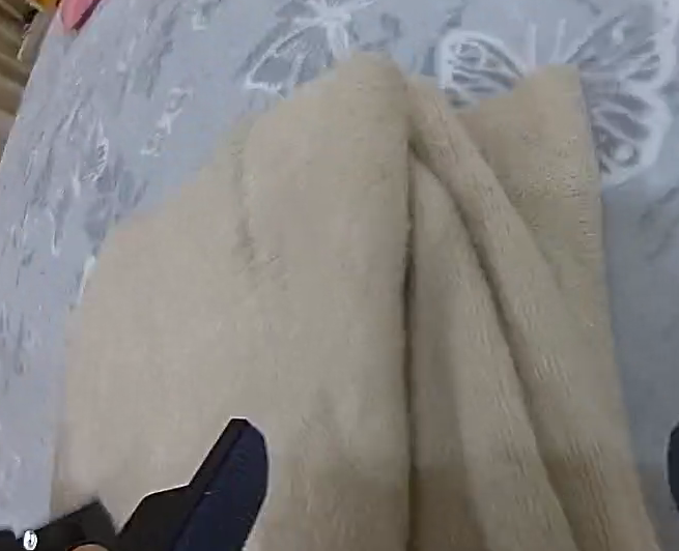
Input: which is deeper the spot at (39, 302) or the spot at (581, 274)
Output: The spot at (39, 302).
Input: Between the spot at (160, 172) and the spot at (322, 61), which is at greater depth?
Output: The spot at (160, 172).
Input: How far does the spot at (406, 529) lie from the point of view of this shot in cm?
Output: 14.6 cm.
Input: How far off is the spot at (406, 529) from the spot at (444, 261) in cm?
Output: 7.0 cm.
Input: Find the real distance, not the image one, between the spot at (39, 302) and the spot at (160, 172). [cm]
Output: 24.9 cm.
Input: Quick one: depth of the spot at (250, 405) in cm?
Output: 17.8 cm.
